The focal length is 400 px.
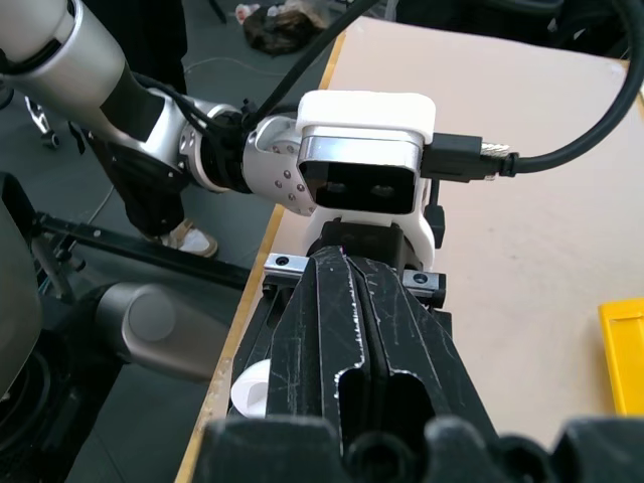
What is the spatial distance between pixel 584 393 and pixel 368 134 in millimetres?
309

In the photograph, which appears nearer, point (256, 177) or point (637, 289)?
point (256, 177)

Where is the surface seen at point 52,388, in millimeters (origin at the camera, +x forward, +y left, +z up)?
(352, 238, -135)

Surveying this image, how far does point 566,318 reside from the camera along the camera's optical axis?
34.2 cm

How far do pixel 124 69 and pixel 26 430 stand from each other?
30.3 centimetres

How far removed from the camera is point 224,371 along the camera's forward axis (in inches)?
11.45

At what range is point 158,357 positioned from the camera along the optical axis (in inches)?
17.03

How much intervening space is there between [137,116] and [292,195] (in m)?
0.127

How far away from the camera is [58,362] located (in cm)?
36.7

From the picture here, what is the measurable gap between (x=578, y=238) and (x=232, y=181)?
0.340m

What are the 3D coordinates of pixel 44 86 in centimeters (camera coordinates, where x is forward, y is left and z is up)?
(23.4, 16.3, 9.1)

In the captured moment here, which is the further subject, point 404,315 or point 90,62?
point 90,62

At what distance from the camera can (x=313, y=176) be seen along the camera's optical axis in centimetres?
13.4

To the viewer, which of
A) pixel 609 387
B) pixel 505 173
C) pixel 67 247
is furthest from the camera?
pixel 67 247

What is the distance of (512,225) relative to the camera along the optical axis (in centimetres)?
39.7

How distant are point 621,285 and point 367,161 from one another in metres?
0.366

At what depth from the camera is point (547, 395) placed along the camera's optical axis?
30.6 centimetres

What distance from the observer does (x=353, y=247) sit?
16.2 centimetres

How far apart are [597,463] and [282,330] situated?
0.146 feet

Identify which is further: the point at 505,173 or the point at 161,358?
the point at 161,358

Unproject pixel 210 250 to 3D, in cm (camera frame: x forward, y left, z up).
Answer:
(115.5, 31.0, -3.1)

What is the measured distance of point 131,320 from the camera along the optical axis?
0.420m

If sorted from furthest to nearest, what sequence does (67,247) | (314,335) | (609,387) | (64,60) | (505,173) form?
(67,247) → (609,387) → (64,60) → (505,173) → (314,335)
